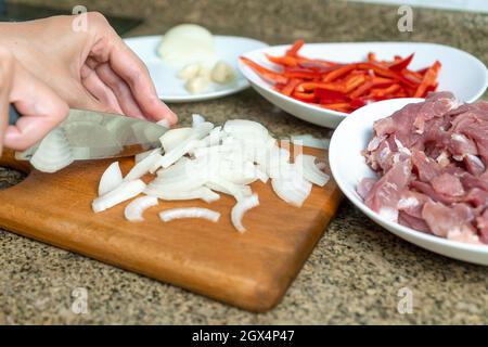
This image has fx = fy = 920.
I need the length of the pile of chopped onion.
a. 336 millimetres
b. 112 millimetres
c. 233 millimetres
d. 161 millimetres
c. 233 millimetres
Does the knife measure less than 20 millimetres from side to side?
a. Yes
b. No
b. No
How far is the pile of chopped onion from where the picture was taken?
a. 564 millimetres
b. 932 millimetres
b. 932 millimetres
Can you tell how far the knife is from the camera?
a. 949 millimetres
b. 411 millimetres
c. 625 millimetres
a. 949 millimetres
